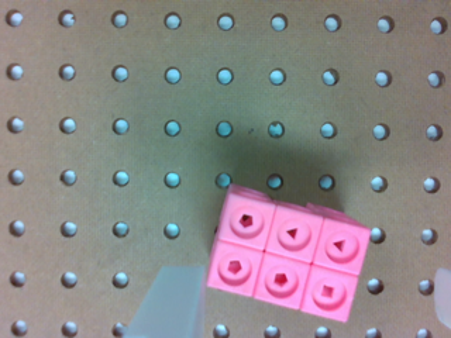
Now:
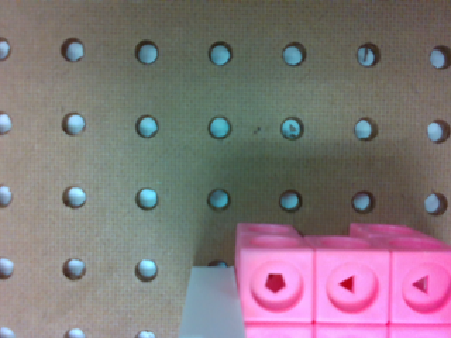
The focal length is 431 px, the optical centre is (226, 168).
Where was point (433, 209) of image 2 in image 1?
[377, 187]
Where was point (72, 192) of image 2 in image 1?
[119, 174]
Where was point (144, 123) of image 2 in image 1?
[170, 125]
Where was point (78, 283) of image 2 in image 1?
[123, 240]
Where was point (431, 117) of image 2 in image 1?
[376, 121]
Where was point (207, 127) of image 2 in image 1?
[215, 128]
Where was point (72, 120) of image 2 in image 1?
[119, 123]
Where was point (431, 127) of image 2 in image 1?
[376, 128]
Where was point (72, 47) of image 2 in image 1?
[119, 71]
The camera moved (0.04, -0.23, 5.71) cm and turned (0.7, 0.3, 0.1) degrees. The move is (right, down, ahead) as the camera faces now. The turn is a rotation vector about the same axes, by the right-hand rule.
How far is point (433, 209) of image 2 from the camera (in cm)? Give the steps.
Same point in image 1: (377, 187)
Lens distortion: small
Corrected for the turn = (377, 187) rotated by (-0.7, -0.3, -0.1) degrees = (375, 192)
Parallax in x = 375 - 433 = -58 px
Pixels from centre = 375 - 226 = 149 px
Depth = (focal length × move right - pixels from centre × move ahead) / parallax = (431 × 0.04 - 149 × 5.71) / (-58) = (17.24 - 850.79) / (-58) = -833.55 / (-58) = 14.4 cm
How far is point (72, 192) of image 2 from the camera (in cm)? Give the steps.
Same point in image 1: (119, 174)
Lens distortion: small
Corrected for the turn = (119, 174) rotated by (-0.7, -0.3, -0.1) degrees = (117, 179)
Parallax in x = 117 - 72 = 45 px
Pixels from centre = 117 - 226 = -109 px
Depth = (focal length × move right - pixels from centre × move ahead) / parallax = (431 × 0.04 - (-109) × 5.71) / 45 = (17.24 - (-622.39)) / 45 = 639.63 / 45 = 14.2 cm
